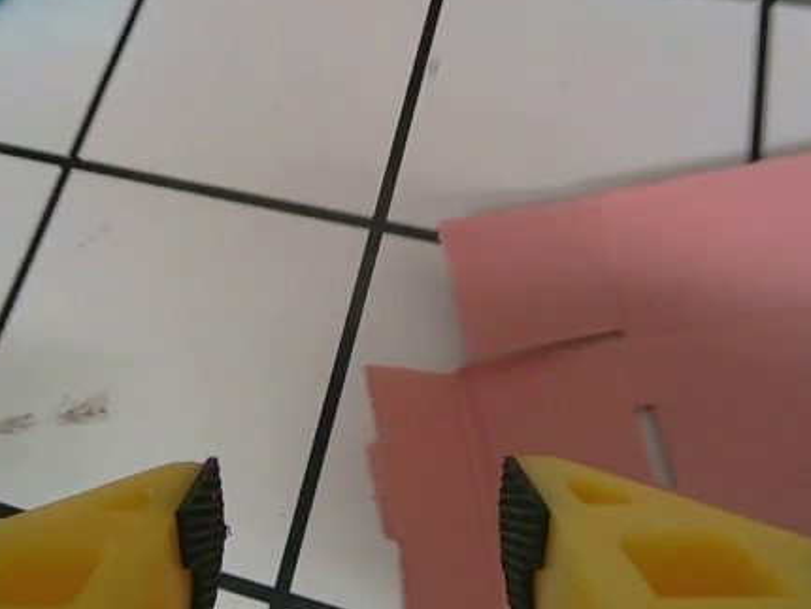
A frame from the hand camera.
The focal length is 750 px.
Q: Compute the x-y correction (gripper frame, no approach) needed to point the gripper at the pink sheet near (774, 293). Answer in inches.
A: Right: 4.4 inches and down: 1.2 inches
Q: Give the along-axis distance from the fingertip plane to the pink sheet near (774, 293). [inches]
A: Around 3.9 inches
